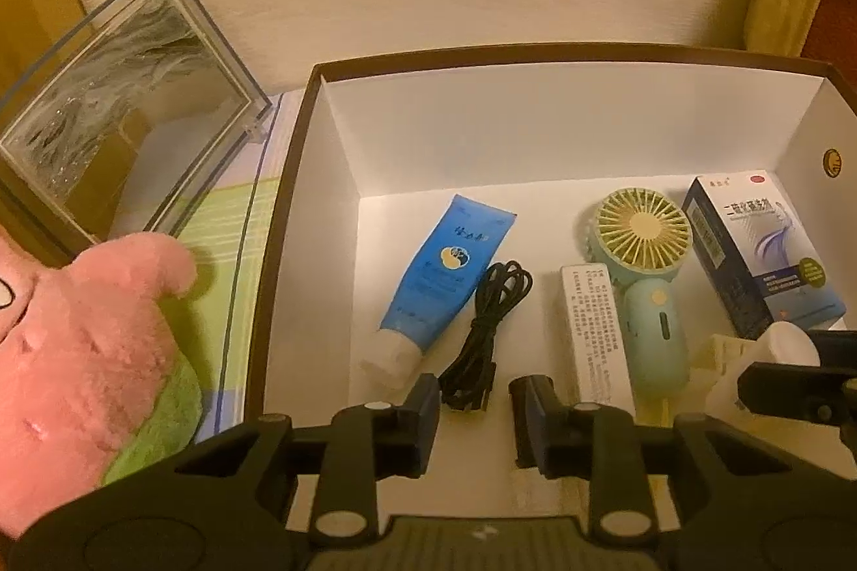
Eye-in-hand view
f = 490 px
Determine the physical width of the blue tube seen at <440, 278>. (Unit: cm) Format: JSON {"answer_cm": 4.2}
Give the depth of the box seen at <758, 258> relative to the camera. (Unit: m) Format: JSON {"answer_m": 0.256}
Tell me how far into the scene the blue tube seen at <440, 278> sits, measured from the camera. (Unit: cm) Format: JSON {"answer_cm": 28.8}
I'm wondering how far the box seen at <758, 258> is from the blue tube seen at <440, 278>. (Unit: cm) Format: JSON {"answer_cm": 19.2}
